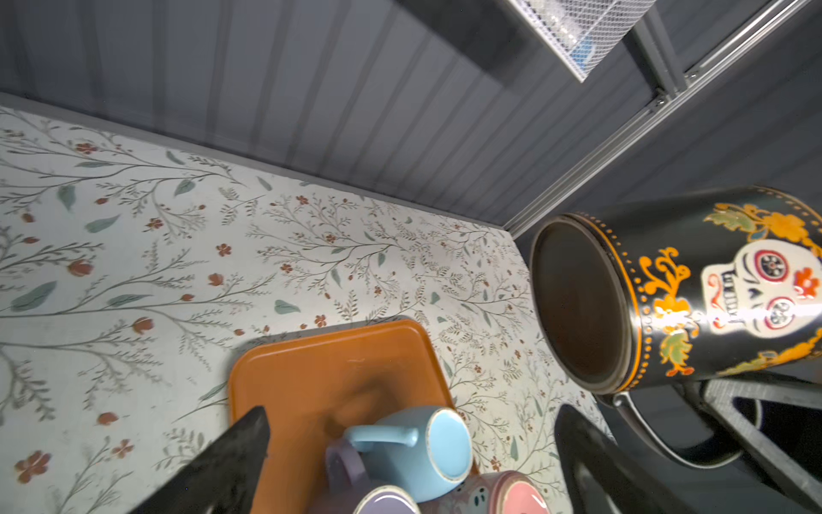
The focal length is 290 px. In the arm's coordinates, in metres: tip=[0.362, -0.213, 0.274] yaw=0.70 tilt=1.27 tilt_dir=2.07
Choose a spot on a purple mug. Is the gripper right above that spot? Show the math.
Purple mug: pixel (358, 495)
Going straight down, the gripper lands at: (252, 500)
Offset right in the image ≈ 0.065 m
Offset up in the image ≈ -0.001 m
Image right, in the arm's axes = (cos(yaw), sin(yaw)) = (cos(0.70), sin(0.70)) = (0.765, 0.644)
Image up, in the arm's axes = (-sin(yaw), cos(yaw)) = (-0.644, 0.765)
Move = offset right * image right + offset up * image up = 0.065 * (0.765, 0.644) + (-0.001) * (-0.644, 0.765) = (0.050, 0.041) m
Target = tip + move = (0.362, -0.213) + (0.050, 0.041) = (0.412, -0.172) m
Distance to move = sqrt(0.050^2 + 0.041^2) = 0.065 m
Lined up (within 0.02 m)? 0.065 >= 0.02, so no
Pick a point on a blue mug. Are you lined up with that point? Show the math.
Blue mug: pixel (415, 446)
Going straight down, the gripper lands at: (252, 500)
Offset right in the image ≈ 0.111 m
Offset up in the image ≈ 0.034 m
Image right, in the arm's axes = (cos(yaw), sin(yaw)) = (cos(0.70), sin(0.70)) = (0.765, 0.644)
Image up, in the arm's axes = (-sin(yaw), cos(yaw)) = (-0.644, 0.765)
Move = offset right * image right + offset up * image up = 0.111 * (0.765, 0.644) + 0.034 * (-0.644, 0.765) = (0.063, 0.097) m
Target = tip + move = (0.362, -0.213) + (0.063, 0.097) = (0.425, -0.116) m
Distance to move = sqrt(0.063^2 + 0.097^2) = 0.116 m
Lined up (within 0.02 m)? 0.116 >= 0.02, so no
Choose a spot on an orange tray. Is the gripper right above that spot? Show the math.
Orange tray: pixel (326, 382)
Going straight down, the gripper lands at: (252, 500)
Offset right in the image ≈ 0.046 m
Offset up in the image ≈ 0.103 m
Image right, in the arm's axes = (cos(yaw), sin(yaw)) = (cos(0.70), sin(0.70)) = (0.765, 0.644)
Image up, in the arm's axes = (-sin(yaw), cos(yaw)) = (-0.644, 0.765)
Move = offset right * image right + offset up * image up = 0.046 * (0.765, 0.644) + 0.103 * (-0.644, 0.765) = (-0.031, 0.108) m
Target = tip + move = (0.362, -0.213) + (-0.031, 0.108) = (0.331, -0.105) m
Distance to move = sqrt((-0.031)^2 + 0.108^2) = 0.112 m
Lined up (within 0.02 m)? 0.112 >= 0.02, so no
